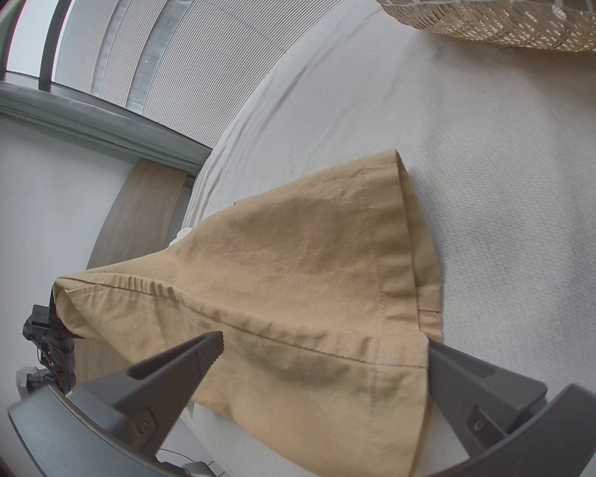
Input: Quick one: how much further out is pixel column 252, row 122 than pixel column 439, row 97 (mm)? Number only.
Output: 405
Input: Out of pixel column 237, row 109 and pixel column 386, row 220, which is closer in?
Output: pixel column 386, row 220
Input: distance camera pixel column 424, row 277
(in mm) Number only.
Output: 86
Input: From where the camera stands, is pixel column 394, row 114 or pixel column 430, row 278 closer?
Output: pixel column 430, row 278
Input: Compute the norm of the vector from pixel column 424, row 277 to pixel column 430, row 278. (in mm) Number only.
Output: 4
